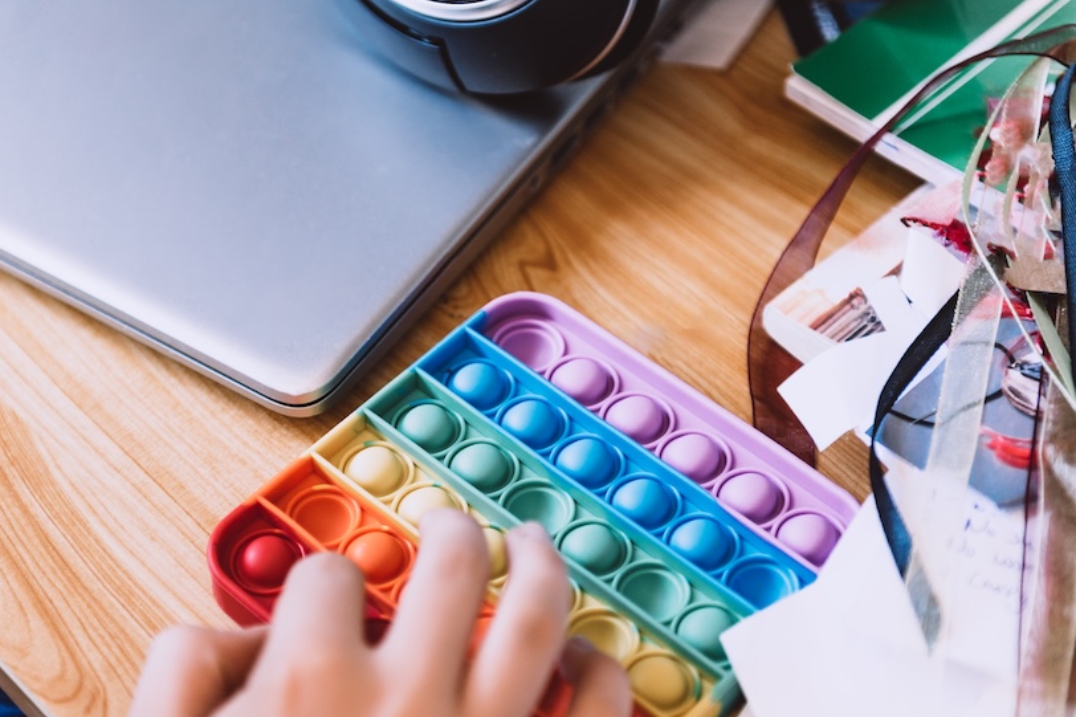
distance the rainbow pop it fidget toy at x=567, y=472 to the teal silicone bubble at x=655, y=590 - 4 centimeters
sensor-to-rainbow pop it fidget toy at x=567, y=472 distance - 40 centimeters
lens-to-teal silicone bubble at x=655, y=590 distance - 39 centimeters
the surface at x=505, y=440 range from camera - 41 centimeters
depth of the surface at x=24, y=343 - 44 centimeters
camera depth of the surface at x=469, y=199 - 45 centimeters
dist the surface at x=366, y=19 to the surface at x=505, y=440 - 13 centimeters
camera range to the surface at x=366, y=19 - 47 centimeters
